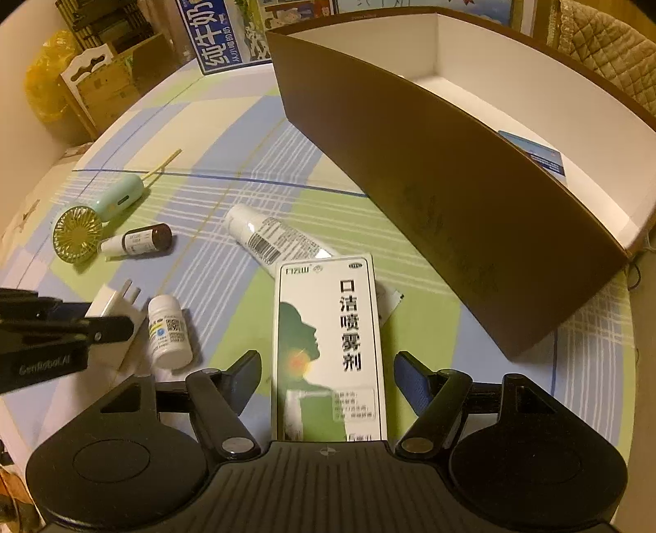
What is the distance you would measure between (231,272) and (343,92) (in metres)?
0.155

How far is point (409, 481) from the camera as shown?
47mm

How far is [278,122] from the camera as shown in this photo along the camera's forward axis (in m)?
0.328

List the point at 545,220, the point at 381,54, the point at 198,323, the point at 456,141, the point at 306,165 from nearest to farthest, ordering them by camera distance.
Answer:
the point at 545,220 < the point at 456,141 < the point at 198,323 < the point at 306,165 < the point at 381,54

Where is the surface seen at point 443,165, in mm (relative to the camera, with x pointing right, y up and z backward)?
(58, 59, -137)

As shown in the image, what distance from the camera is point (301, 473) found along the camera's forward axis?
0.163 feet

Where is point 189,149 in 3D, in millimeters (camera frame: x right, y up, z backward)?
(-172, 168, -330)

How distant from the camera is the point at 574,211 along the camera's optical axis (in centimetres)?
7.9

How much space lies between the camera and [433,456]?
5.4cm

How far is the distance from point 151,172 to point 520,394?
0.397m

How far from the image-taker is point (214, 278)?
0.225 metres

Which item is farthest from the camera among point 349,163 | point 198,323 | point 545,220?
point 349,163

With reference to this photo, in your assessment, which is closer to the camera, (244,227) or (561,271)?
(561,271)

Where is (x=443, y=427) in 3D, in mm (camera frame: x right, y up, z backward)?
(28, -34, -64)

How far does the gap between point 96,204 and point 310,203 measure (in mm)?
234

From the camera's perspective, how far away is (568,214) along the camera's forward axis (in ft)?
0.268

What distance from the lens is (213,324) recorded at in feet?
0.672

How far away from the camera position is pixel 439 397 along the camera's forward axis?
0.258ft

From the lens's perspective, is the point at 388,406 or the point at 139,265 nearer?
the point at 388,406

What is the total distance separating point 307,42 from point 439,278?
0.660 feet

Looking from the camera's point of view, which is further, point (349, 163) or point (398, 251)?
point (349, 163)

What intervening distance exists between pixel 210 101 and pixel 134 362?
40.2cm

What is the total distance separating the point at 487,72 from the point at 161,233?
1.342 ft
